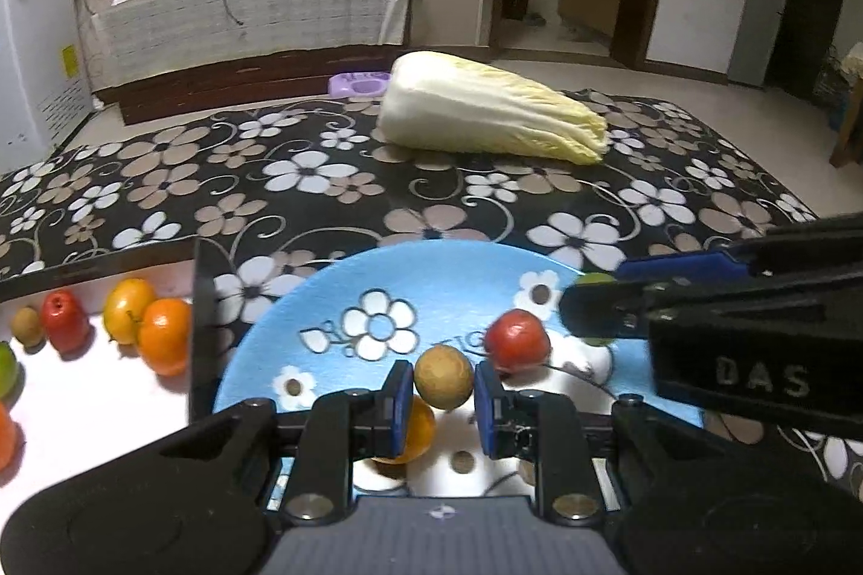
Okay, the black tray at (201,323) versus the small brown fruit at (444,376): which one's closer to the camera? the small brown fruit
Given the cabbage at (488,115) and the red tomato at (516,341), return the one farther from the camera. the cabbage
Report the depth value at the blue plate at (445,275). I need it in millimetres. approx. 244 millimetres
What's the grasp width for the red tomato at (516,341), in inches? approx. 1.2 inches
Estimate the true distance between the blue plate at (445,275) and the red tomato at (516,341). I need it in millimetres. approx. 61 millimetres
